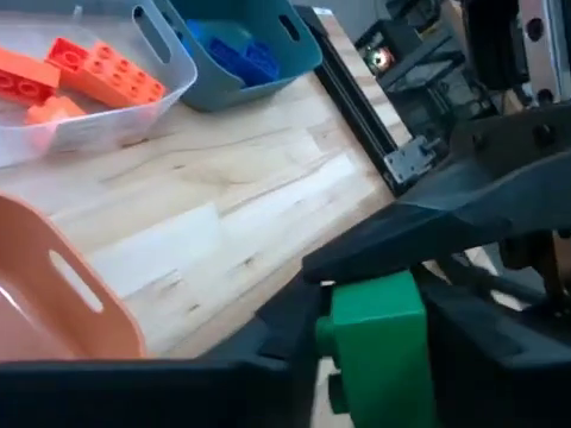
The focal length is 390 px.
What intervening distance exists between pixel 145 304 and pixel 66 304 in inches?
2.78

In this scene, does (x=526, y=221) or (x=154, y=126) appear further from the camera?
(x=154, y=126)

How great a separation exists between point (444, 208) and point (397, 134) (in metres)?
0.69

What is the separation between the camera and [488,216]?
0.09 m

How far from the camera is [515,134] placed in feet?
0.34

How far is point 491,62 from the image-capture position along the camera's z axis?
0.432 feet

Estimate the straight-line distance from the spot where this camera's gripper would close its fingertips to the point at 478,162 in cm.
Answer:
5.6

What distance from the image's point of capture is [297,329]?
69 mm

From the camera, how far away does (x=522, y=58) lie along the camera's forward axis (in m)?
0.13

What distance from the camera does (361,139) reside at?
64.4 centimetres

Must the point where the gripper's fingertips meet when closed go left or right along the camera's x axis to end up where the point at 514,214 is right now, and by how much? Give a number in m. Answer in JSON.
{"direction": "right", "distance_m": 0.036}

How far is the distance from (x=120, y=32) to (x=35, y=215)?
10.94 inches

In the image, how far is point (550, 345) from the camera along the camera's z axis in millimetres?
58

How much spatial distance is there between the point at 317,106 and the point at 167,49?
0.916ft

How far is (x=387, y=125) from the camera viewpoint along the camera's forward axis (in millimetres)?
727

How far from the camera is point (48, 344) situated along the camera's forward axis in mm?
275

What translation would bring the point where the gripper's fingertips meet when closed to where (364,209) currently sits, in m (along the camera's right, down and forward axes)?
(0.097, -0.027, 0.459)

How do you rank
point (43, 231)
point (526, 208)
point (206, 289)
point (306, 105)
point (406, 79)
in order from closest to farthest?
point (526, 208) < point (43, 231) < point (206, 289) < point (306, 105) < point (406, 79)

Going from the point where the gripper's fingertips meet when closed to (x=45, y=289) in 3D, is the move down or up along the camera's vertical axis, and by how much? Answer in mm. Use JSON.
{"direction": "down", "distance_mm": 29}

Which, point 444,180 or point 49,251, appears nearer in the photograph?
point 444,180

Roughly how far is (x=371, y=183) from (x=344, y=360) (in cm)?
55.8

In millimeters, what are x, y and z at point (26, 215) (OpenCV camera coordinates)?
(-147, 1, 236)

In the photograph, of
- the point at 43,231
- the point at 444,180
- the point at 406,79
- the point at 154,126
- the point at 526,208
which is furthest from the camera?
the point at 406,79

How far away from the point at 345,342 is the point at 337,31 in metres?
0.80

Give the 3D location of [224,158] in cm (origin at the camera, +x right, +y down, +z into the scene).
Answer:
(-6.8, -6.2, 44.6)

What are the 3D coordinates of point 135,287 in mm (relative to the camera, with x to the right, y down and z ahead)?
(-122, 60, 328)

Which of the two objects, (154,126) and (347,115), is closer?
(154,126)
